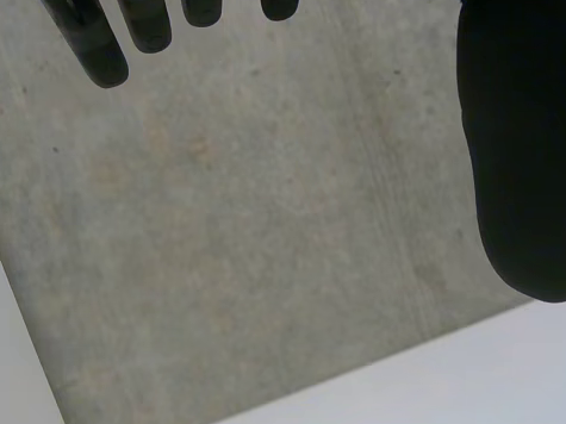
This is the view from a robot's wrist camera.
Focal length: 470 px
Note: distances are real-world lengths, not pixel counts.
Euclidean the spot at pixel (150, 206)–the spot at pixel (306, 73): 31 centimetres.
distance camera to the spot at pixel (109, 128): 68 centimetres.
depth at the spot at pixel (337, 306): 74 centimetres.
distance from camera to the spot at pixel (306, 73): 70 centimetres.
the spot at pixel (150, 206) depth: 70 centimetres.
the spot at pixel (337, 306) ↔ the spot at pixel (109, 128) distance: 44 centimetres.
